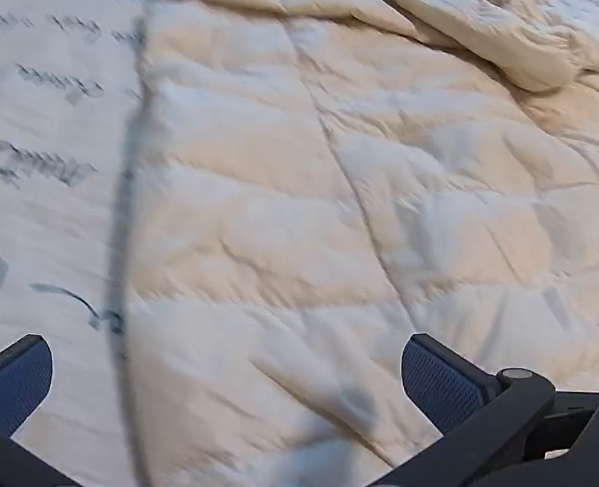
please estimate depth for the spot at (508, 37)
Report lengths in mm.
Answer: Close to 357 millimeters.
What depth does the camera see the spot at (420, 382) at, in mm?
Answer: 131 millimeters, roughly.
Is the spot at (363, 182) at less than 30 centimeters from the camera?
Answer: Yes
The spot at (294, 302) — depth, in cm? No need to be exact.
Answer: Roughly 19 centimeters from the viewpoint.
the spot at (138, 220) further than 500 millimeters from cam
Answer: No
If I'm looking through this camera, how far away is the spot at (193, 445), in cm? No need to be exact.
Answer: About 14 centimeters.
